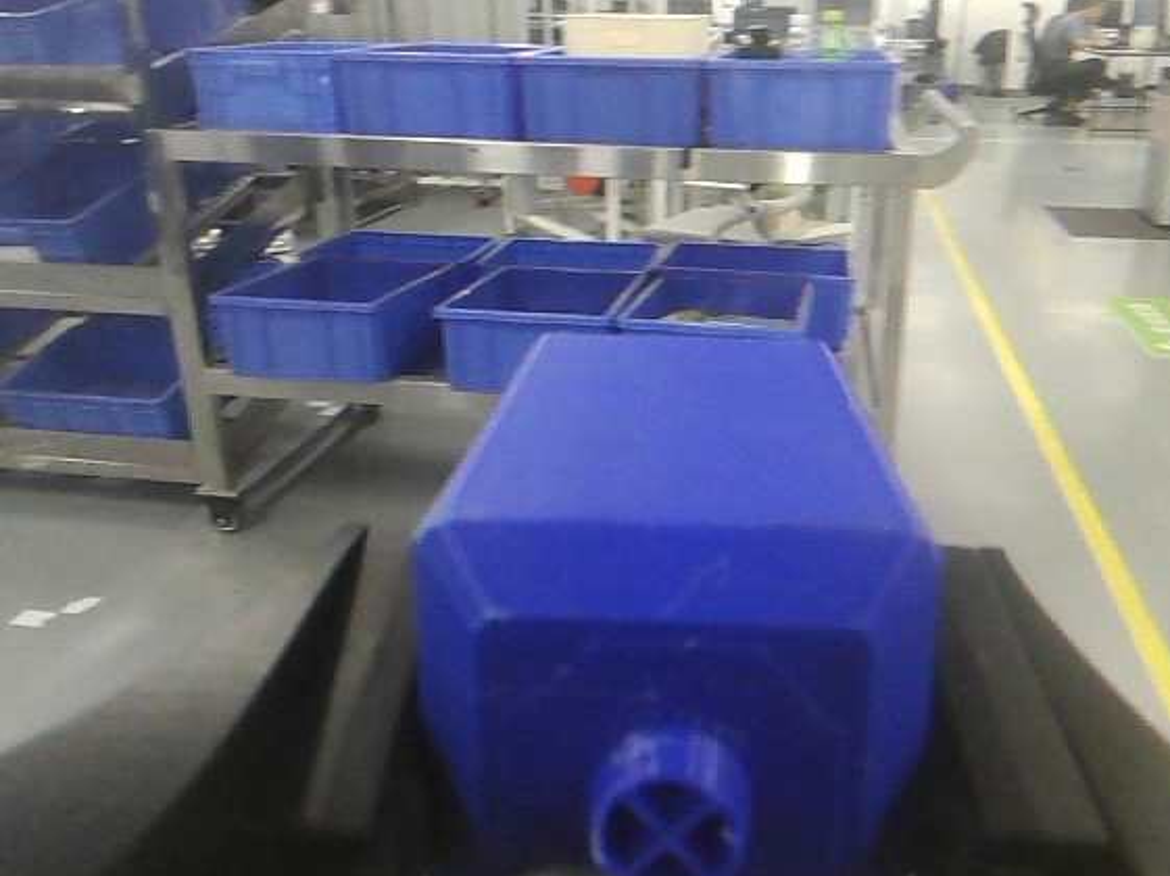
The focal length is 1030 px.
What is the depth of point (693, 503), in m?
0.08
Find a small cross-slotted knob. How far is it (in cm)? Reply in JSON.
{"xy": [672, 833], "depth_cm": 7.6}
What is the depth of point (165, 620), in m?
1.93
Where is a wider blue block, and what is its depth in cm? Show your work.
Location: (680, 532)
Opposite edges: (418, 627), (935, 627)
Size in pixels = 935 - 418 = 517 px
Real size ~ 4.2 cm
Depth = focal length * real size / size in pixels = 1030 * 4.2 / 517 = 8.4 cm
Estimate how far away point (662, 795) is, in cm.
7.6
